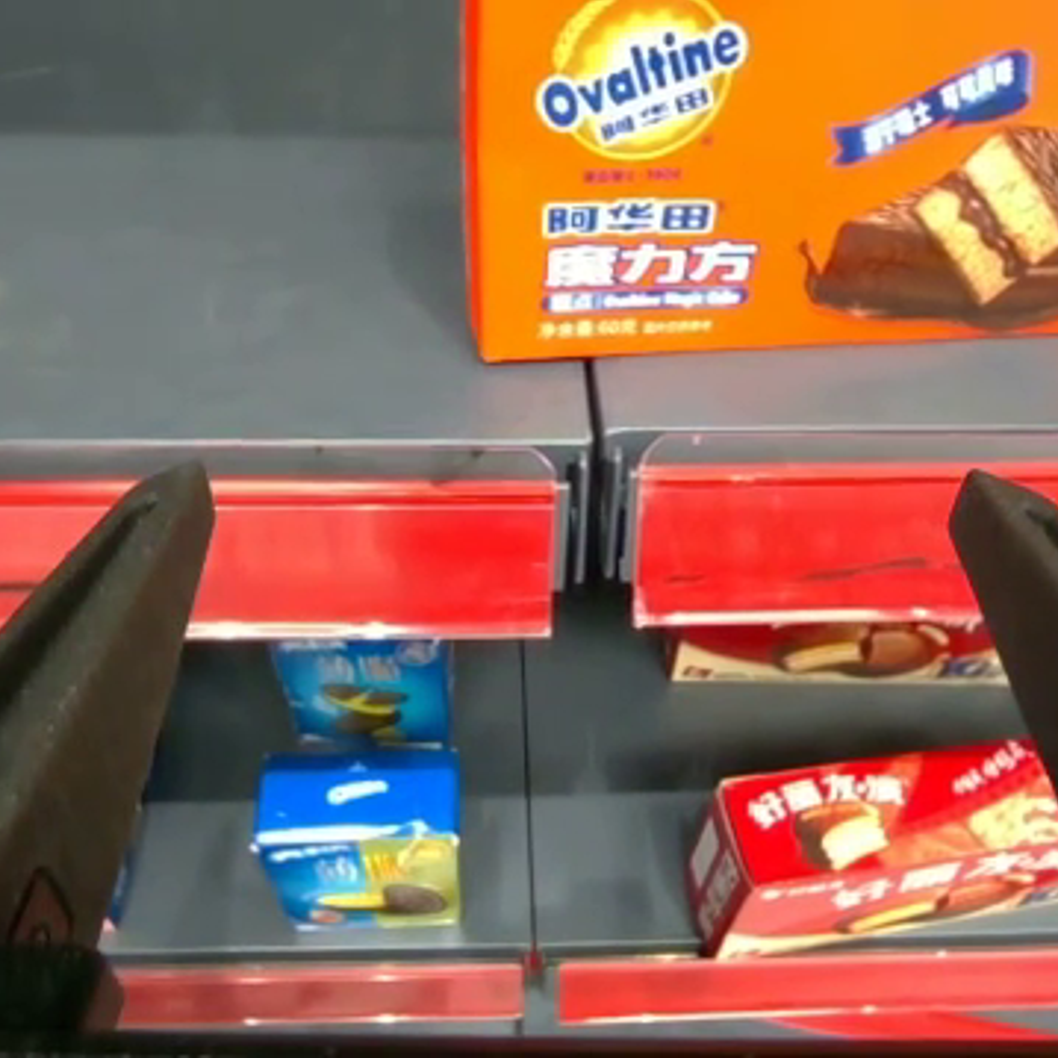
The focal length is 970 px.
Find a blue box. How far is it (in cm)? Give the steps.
Pixel: (358, 808)
Endpoints: (254, 841), (455, 835)
Span in the image = sqrt((455 - 254)^2 + (841 - 835)^2) = 201 px
Physical span ≈ 9.3 cm
Depth = focal length * physical span / span in the image = 970 * 9.3 / 201 = 44.9 cm
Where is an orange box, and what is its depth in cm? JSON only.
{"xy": [776, 172], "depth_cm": 20.8}
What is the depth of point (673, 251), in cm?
22.2
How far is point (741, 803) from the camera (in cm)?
48.0
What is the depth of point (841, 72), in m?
0.192
